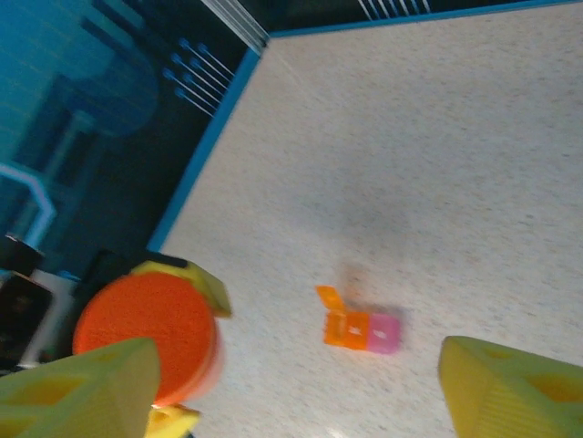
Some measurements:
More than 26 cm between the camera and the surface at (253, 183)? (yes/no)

Yes

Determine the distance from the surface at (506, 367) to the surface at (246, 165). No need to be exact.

Approximately 63 cm

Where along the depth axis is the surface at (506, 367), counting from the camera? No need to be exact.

Approximately 7 cm

